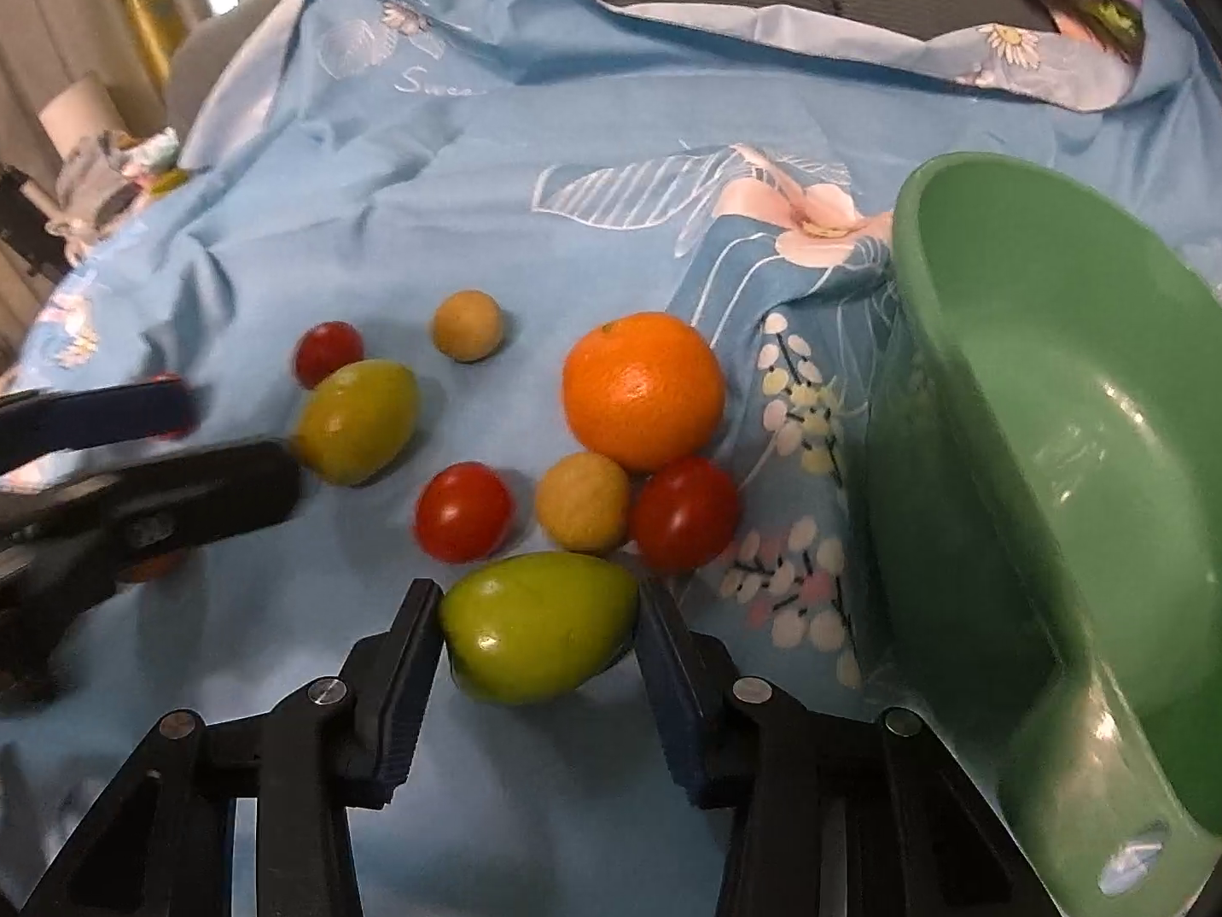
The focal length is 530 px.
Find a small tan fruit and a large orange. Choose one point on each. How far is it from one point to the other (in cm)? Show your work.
Small tan fruit: pixel (583, 500), depth ≈ 12.6 cm
Large orange: pixel (643, 389), depth ≈ 12.6 cm
Difference in the image plane ≈ 3.1 cm
Depth difference = 12.6 - 12.6 = 0.0 cm
Total distance = sqrt(difference in the image plane^2 + depth difference^2) = sqrt(3.1^2 + 0.0^2) = 3.1 cm
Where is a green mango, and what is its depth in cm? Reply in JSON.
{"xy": [539, 627], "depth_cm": 10.4}
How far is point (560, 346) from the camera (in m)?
0.186
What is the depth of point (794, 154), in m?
0.228
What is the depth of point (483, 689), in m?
0.106
